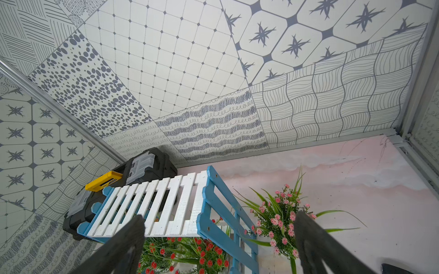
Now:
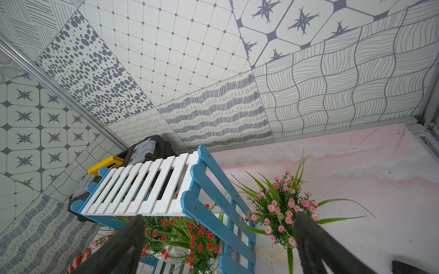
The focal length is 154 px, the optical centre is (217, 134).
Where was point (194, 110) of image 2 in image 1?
[193, 123]
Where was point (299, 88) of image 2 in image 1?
[292, 103]
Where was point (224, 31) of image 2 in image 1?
[223, 53]
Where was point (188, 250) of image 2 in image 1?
[195, 265]
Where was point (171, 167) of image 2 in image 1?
[180, 187]
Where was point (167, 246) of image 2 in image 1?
[173, 263]
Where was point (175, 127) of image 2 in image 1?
[173, 139]
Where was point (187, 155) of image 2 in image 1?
[195, 174]
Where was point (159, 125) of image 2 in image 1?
[157, 137]
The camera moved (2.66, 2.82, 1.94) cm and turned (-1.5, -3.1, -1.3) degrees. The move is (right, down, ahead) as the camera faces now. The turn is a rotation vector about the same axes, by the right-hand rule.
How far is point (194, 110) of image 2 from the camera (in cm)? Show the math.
Same point in image 1: (193, 123)
Lens distortion: small
Corrected for the turn = (193, 123) rotated by (1.5, 3.1, 1.3) degrees = (202, 119)
Shift in y = 119 - 110 = 9 px, too small to triangulate
Depth by eye ~ 59.5 cm
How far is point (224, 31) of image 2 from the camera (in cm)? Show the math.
Same point in image 1: (223, 53)
Lens distortion: small, but non-square pixels can throw off triangulation
Depth by eye ~ 39.7 cm
